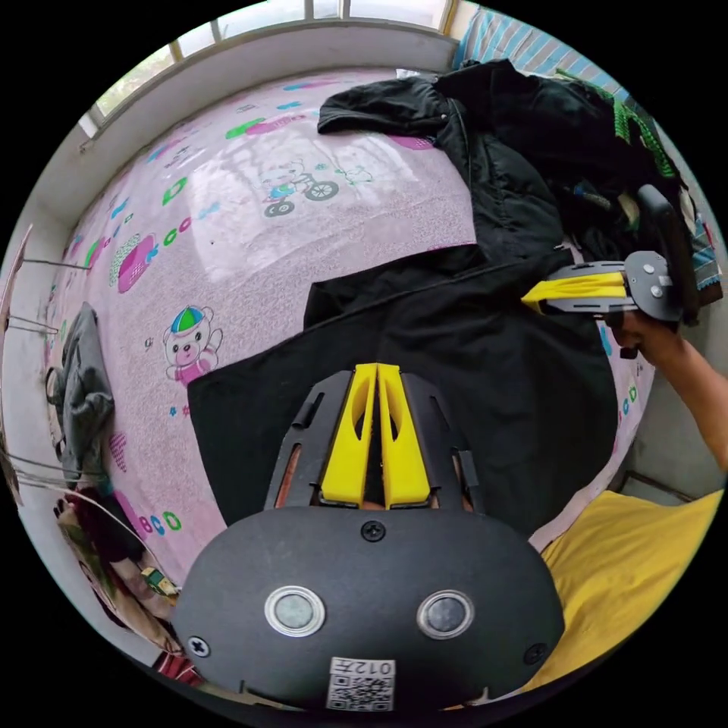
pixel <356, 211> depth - 10.8 inches
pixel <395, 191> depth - 11.1 inches
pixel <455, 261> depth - 9.4 inches
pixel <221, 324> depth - 9.9 inches
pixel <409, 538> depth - 1.8 inches
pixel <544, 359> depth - 8.9 inches
